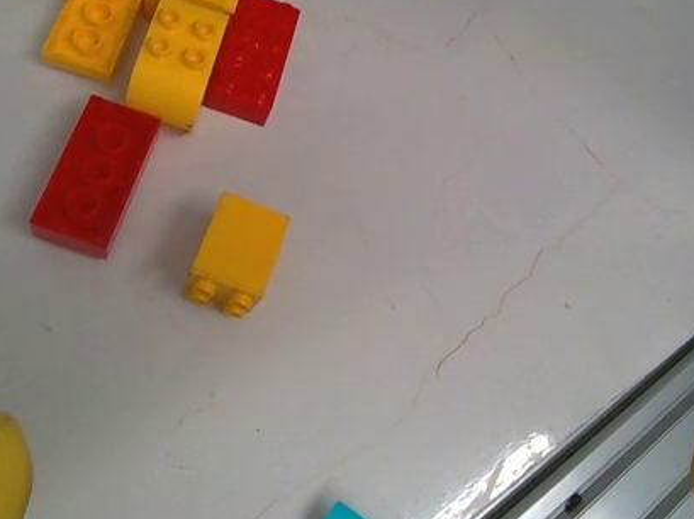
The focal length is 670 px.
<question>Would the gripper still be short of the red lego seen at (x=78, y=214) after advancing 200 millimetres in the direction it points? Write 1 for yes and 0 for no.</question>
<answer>0</answer>
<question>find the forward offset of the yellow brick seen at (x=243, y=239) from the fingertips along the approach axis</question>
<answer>About 17.4 centimetres along the axis.</answer>
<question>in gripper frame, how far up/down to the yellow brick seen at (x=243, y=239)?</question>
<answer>Move 6.5 centimetres down.</answer>
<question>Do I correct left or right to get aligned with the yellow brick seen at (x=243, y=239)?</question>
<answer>Left for the yellow brick seen at (x=243, y=239).</answer>
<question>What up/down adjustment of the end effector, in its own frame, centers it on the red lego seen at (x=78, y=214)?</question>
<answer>You'd move 5.1 centimetres down.</answer>
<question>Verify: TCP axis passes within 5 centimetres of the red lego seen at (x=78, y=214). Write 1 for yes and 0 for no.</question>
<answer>0</answer>
